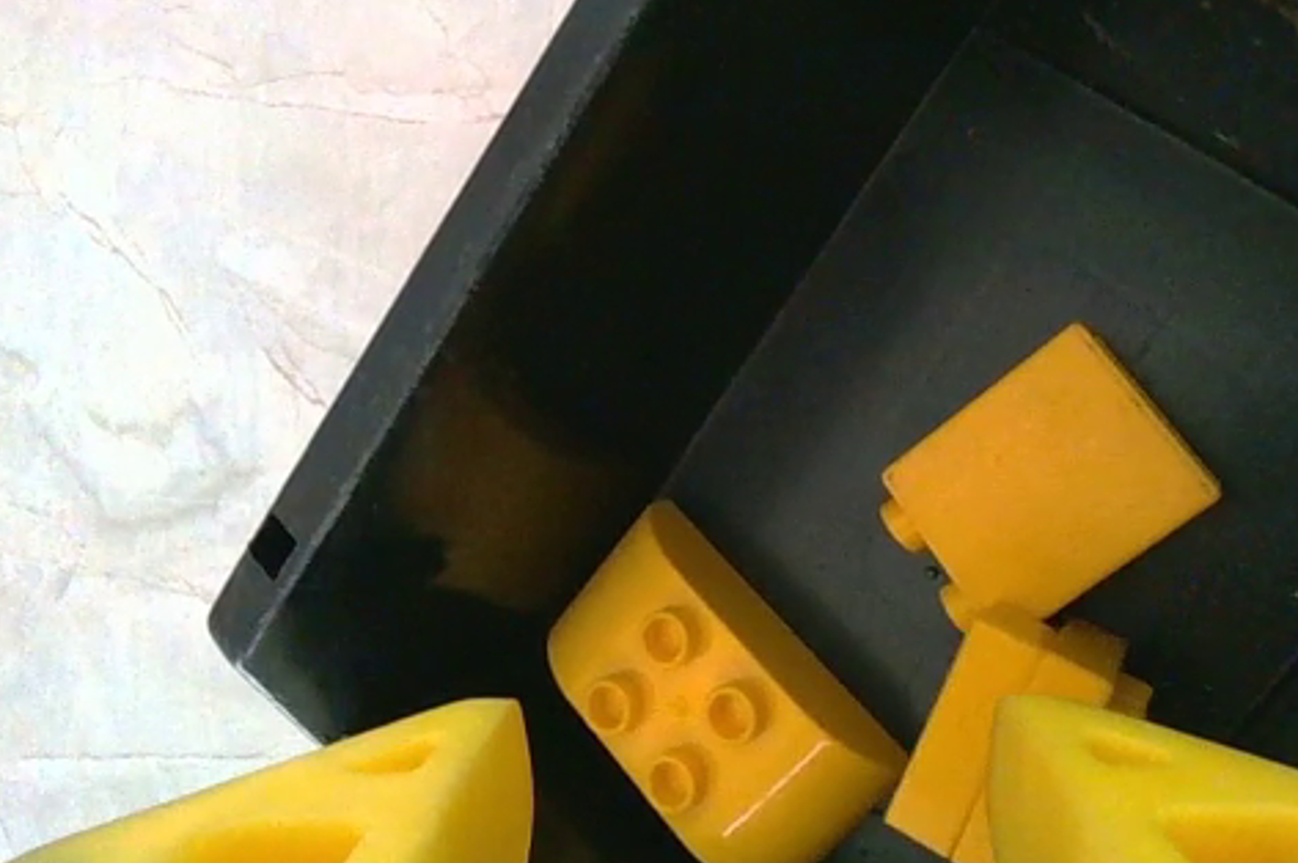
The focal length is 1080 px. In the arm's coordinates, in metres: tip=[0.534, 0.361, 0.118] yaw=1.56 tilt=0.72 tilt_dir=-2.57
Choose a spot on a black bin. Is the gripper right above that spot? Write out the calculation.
Black bin: at (642, 207)
Spot straight below the gripper: (973, 640)
Gap right in the image ≈ -0.031 m
Gap up in the image ≈ 0.060 m
Image right, in the arm's axes = (cos(yaw), sin(yaw)) = (cos(1.56), sin(1.56)) = (0.011, 1.000)
Image up, in the arm's axes = (-sin(yaw), cos(yaw)) = (-1.000, 0.011)
Move = gap right × image right + gap up × image up = -0.031 × (0.011, 1.000) + 0.060 × (-1.000, 0.011) = (-0.060, -0.030) m
Goal = tip + move = (0.534, 0.361) + (-0.060, -0.030) = (0.474, 0.331) m
Length of the move = √((-0.060)² + (-0.030)²) = 0.067 m
Lined up (within 0.02 m)? 0.067 ≥ 0.02, so no
